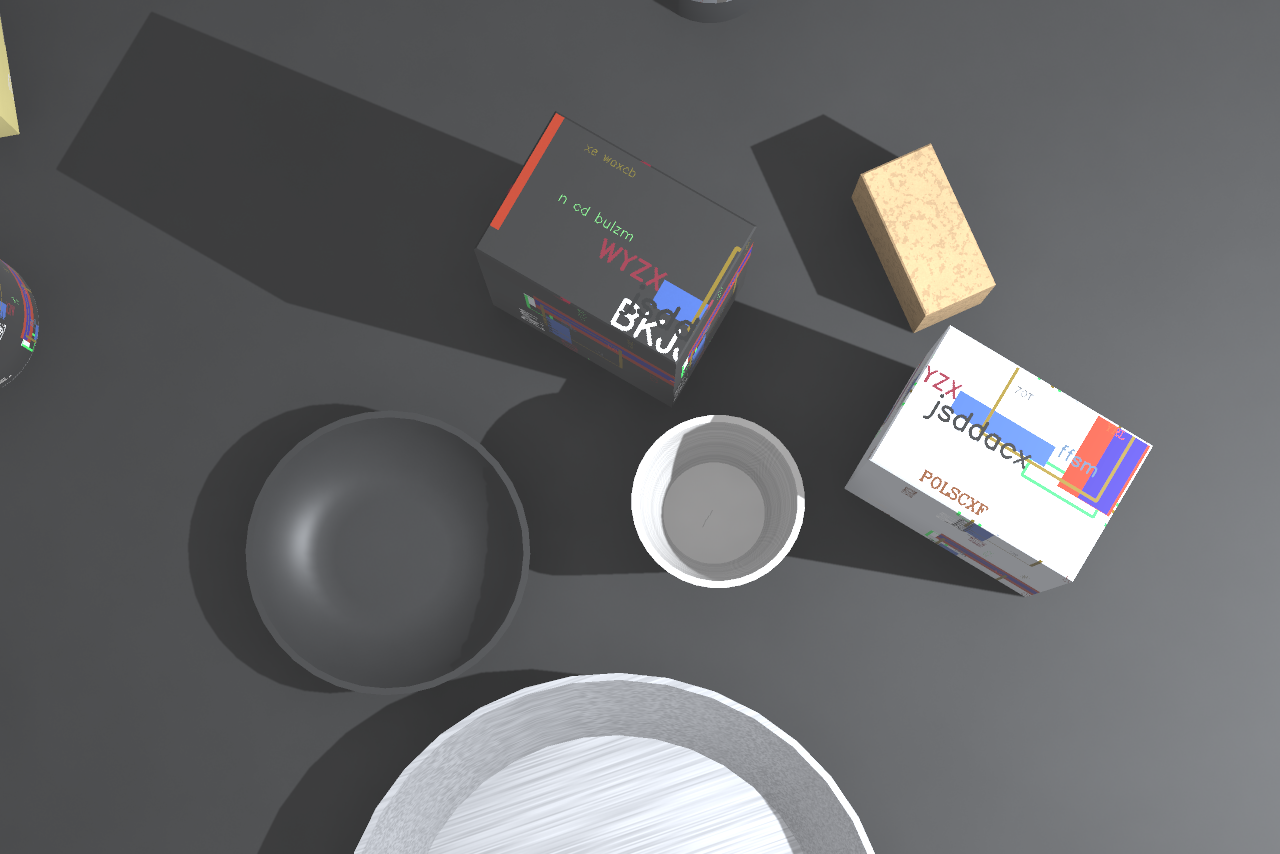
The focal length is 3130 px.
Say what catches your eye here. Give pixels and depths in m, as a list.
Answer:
- bowl (387, 552): 1.398 m
- box (922, 238): 1.353 m

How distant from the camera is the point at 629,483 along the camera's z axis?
4.609ft

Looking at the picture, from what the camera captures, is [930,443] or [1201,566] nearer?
[930,443]

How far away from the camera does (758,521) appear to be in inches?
55.09

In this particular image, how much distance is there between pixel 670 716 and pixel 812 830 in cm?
8.0

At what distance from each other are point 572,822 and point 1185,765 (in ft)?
0.899

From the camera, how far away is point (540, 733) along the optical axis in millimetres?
1379

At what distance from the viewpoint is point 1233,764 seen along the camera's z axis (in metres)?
1.393

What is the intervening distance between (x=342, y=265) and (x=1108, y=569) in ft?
1.217

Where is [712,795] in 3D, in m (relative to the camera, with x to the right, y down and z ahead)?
(0.032, 0.164, 1.388)

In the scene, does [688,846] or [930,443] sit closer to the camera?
[930,443]

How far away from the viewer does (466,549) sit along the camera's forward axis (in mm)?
1398

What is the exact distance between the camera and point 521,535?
4.516 ft

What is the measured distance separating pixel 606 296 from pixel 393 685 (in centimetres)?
23.0

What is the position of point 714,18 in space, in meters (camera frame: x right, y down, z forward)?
(0.034, -0.185, 1.415)

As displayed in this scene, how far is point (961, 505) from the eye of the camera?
4.097ft

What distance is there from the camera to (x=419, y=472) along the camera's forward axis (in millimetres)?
1399
